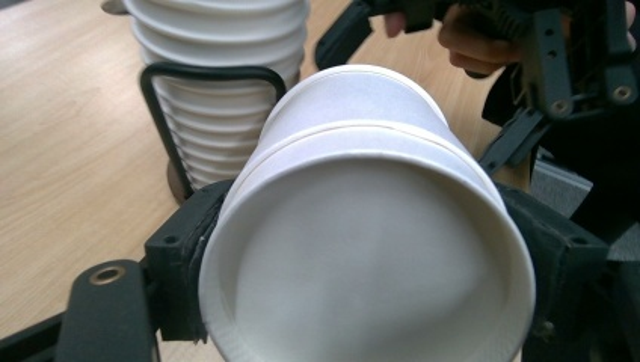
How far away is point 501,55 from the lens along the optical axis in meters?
0.185

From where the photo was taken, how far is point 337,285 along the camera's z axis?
71 mm

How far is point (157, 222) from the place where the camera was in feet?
0.775

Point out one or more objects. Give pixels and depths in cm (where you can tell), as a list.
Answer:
- black wire holder (200, 74)
- paper cup (363, 249): 6.8 cm

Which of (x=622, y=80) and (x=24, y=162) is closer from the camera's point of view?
(x=622, y=80)

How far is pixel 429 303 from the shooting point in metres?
0.072

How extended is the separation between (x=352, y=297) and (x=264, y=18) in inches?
4.84

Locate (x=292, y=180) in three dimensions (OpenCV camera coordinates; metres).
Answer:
(-0.005, 0.000, 0.064)

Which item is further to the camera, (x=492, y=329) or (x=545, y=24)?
(x=545, y=24)

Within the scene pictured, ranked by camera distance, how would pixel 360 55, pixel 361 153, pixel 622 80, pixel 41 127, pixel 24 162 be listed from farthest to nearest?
pixel 360 55 → pixel 41 127 → pixel 24 162 → pixel 622 80 → pixel 361 153

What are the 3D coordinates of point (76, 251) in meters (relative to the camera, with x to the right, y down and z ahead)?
(-0.162, 0.047, 0.216)

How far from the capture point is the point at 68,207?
23.4 centimetres

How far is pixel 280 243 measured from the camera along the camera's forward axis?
0.227ft

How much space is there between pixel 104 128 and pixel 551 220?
32.3 cm

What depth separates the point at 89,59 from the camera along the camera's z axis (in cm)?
33.9

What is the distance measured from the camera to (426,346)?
7.6 cm

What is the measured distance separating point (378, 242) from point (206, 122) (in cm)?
13.9

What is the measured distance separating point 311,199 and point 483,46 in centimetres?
17.3
